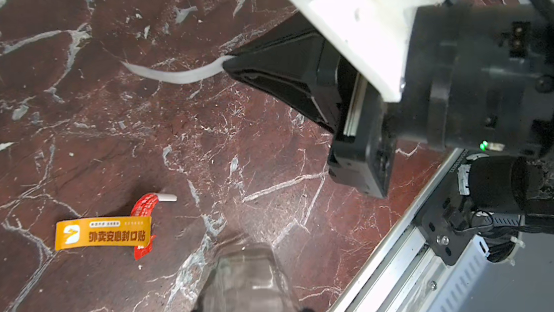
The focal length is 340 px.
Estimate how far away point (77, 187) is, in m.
0.273
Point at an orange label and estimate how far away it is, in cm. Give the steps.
Pixel: (119, 229)
Endpoints: (55, 234), (149, 230)
Size in pixels = √((149 − 55)² + (234 − 230)²) = 94 px
Actual size ≈ 7.1 cm
Depth = focal length × actual size ÷ size in pixels = 340 × 7.1 ÷ 94 = 25.7 cm
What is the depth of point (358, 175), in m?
0.148
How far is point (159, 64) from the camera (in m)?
0.308
